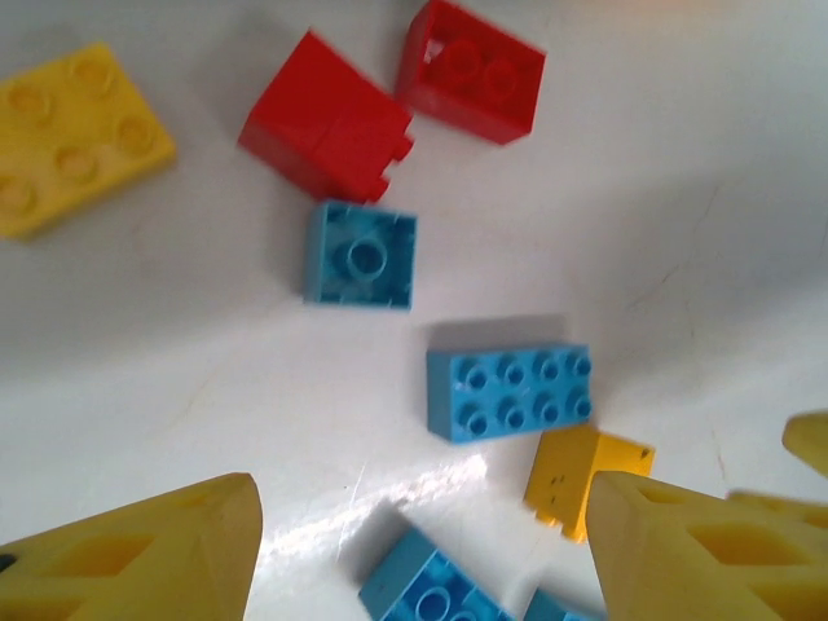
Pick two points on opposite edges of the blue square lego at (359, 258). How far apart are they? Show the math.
Actual size ≈ 3.0 cm
Opposite edges: (356, 304), (363, 208)
Size in the image = √((363 - 356)² + (304 - 208)²) = 96 px
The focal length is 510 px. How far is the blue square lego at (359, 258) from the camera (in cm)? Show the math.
Depth = focal length × actual size / size in the image = 510 × 3.0 / 96 = 15.9 cm
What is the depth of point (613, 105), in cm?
23.2
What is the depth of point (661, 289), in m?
0.248
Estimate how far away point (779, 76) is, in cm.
28.4
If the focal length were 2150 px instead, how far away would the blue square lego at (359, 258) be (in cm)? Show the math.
Depth = focal length × actual size / size in the image = 2150 × 3.0 / 96 = 67.2 cm
